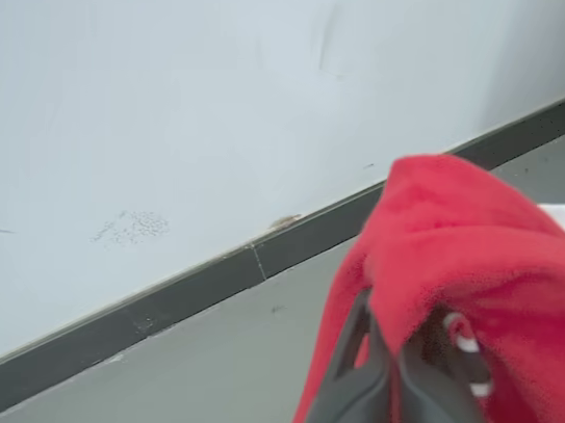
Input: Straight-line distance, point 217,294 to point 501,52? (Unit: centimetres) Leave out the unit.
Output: 31.8
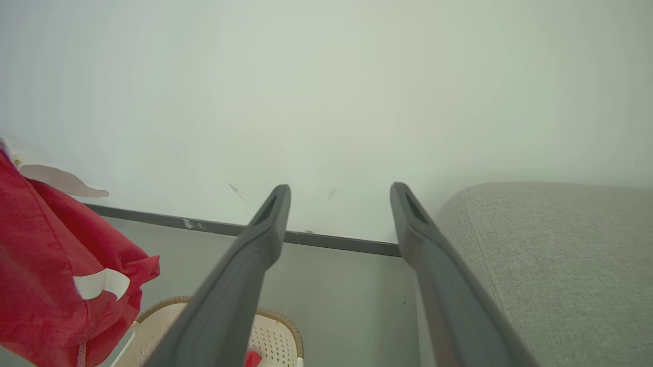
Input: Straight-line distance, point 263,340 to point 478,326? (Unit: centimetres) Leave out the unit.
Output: 47.4
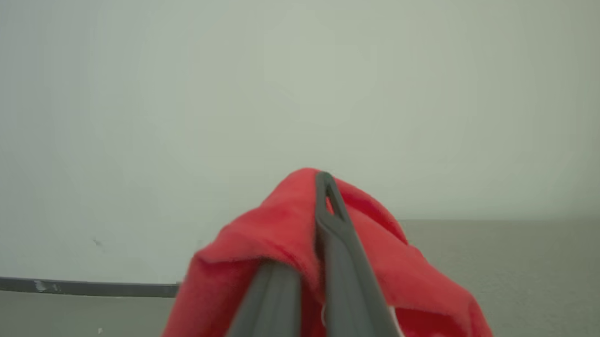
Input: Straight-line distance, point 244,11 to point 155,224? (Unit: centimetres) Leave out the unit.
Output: 50.1
